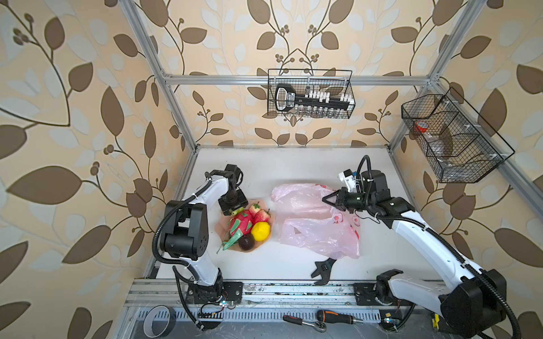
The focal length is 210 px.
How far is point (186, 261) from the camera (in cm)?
52.1
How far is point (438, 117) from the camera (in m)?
0.86
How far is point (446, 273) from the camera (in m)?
0.44
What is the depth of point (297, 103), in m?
0.87
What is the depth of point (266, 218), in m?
0.87
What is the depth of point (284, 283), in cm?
78.4
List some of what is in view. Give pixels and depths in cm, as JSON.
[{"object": "dark purple mangosteen", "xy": [246, 242], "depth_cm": 78.4}, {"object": "black socket set holder", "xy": [286, 99], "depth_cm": 85.6}, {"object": "yellow lemon", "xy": [260, 231], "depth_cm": 82.6}]
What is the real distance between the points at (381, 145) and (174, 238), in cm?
119.9
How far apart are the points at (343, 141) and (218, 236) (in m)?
0.85
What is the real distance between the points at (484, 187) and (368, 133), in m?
0.58
